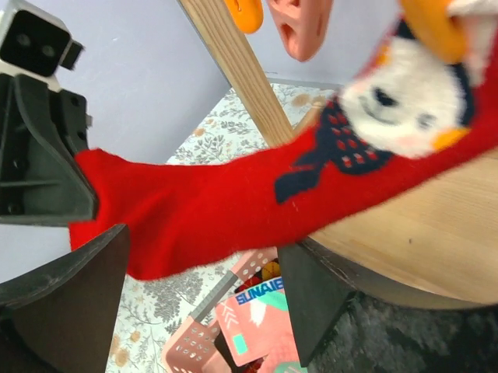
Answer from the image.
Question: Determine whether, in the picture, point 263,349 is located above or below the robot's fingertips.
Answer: Point 263,349 appears below the robot's fingertips in the picture.

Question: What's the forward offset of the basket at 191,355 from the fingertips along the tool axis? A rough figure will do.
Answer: 4 centimetres in the pointing direction.

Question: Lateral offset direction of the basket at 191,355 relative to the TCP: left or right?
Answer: Left.

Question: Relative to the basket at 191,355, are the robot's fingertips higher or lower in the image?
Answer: The robot's fingertips are higher in the image.

